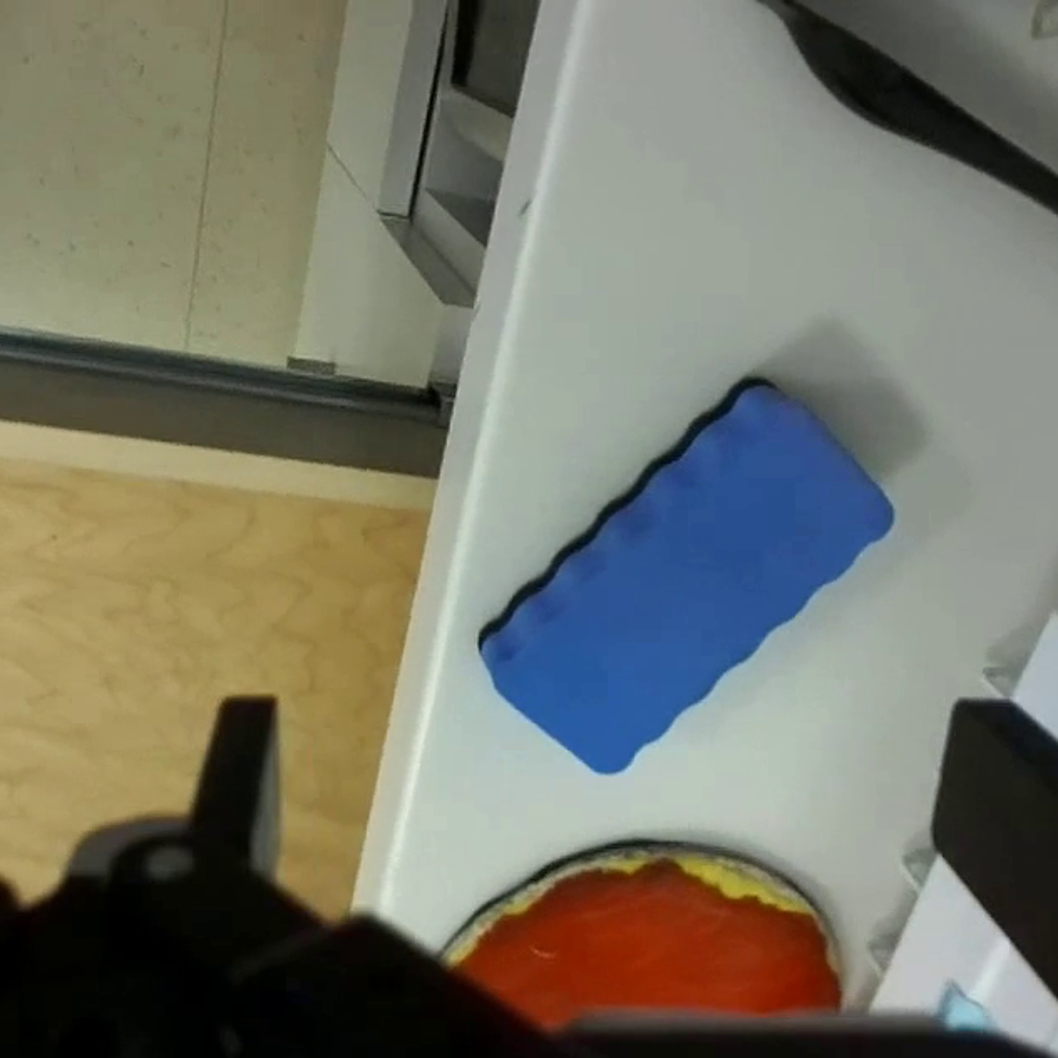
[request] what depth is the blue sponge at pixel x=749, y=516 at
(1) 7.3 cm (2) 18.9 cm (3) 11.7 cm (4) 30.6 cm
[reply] 4
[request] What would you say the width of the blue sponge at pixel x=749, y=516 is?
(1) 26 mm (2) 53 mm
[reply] 2
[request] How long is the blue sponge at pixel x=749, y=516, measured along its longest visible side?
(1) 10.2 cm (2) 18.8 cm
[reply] 1
